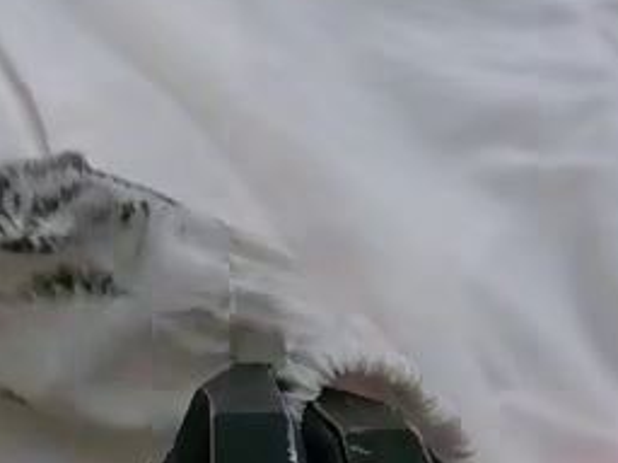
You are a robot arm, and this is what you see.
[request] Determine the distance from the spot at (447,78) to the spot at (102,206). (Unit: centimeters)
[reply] Around 17.8 cm, point to point.
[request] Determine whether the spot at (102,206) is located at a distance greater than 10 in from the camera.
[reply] No
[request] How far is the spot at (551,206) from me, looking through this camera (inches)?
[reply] Depth: 10.1 in.
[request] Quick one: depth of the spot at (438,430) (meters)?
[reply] 0.101 m or so.
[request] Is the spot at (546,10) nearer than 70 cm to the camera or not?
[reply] Yes
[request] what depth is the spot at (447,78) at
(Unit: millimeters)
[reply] Roughly 267 mm from the viewpoint.
